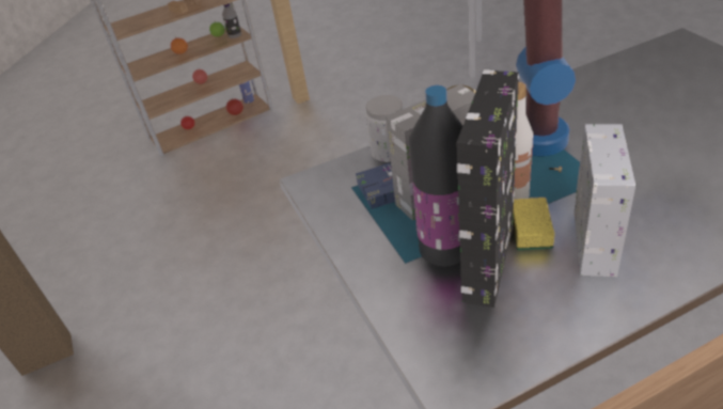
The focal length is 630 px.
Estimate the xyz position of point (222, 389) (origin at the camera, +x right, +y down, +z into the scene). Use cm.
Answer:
(-41.4, 55.2, 190.6)

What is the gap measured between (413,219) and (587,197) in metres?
0.322

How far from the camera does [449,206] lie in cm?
96.4

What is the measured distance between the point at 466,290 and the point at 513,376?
0.148 metres

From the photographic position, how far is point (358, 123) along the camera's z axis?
2901 mm

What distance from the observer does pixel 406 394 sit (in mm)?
1810

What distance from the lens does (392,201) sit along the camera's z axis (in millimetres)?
1186

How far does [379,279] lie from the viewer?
1049 mm

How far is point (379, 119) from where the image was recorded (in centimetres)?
121.8

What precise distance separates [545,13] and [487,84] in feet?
0.905

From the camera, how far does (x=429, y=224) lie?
0.997 m

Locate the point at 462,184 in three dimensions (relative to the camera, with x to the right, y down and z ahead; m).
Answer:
(0.134, -0.027, 0.828)

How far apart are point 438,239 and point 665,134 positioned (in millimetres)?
575

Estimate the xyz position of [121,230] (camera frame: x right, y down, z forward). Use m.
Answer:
(-0.948, 0.101, 2.531)

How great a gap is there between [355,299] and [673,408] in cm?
49.0

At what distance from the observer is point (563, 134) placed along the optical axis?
1226 millimetres

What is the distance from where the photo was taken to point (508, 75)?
0.893m

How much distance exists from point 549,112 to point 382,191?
0.354 meters
